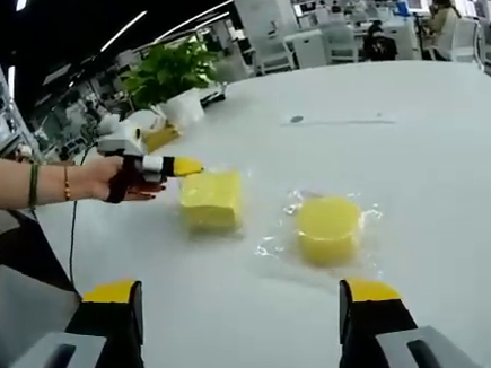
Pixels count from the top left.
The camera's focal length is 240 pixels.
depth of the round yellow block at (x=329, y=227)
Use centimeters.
24.7 centimeters
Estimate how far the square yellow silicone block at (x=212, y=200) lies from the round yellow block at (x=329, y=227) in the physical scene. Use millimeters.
170 millimeters
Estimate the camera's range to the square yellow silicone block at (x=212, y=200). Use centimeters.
34.4 centimeters
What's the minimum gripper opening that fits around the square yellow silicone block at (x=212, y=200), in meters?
0.093 meters
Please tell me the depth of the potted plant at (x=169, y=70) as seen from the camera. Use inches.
29.0 inches
